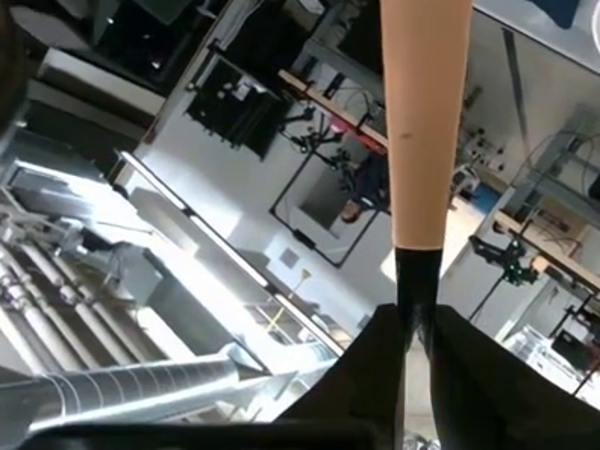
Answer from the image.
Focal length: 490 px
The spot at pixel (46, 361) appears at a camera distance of 3.14 m.
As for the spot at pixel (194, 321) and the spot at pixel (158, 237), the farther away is the spot at pixel (158, 237).
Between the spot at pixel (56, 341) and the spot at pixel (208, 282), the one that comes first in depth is the spot at pixel (56, 341).
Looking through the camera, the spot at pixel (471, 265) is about 3.87 m away.
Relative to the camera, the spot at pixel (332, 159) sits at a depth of 4.35 m.
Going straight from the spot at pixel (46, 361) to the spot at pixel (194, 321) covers 1.13 m.
